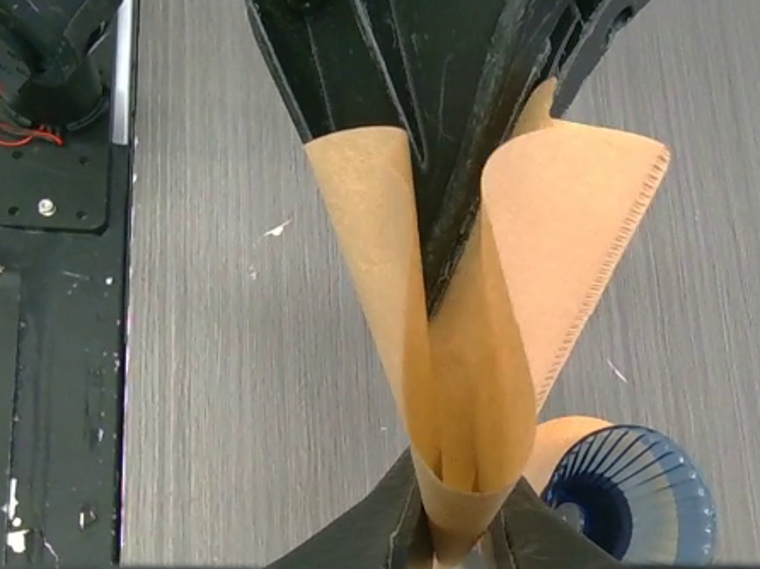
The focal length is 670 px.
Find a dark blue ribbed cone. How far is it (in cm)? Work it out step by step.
Position in the image: (626, 484)
Endpoints: (576, 445), (713, 555)
Apparent span = √((713 - 576)² + (555 - 445)²) = 176 px
Physical span ≈ 8.8 cm
Depth = focal length × physical span / apparent span = 670 × 8.8 / 176 = 33.5 cm
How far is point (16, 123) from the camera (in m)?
0.45
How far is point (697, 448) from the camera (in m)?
0.57
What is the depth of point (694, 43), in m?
0.66
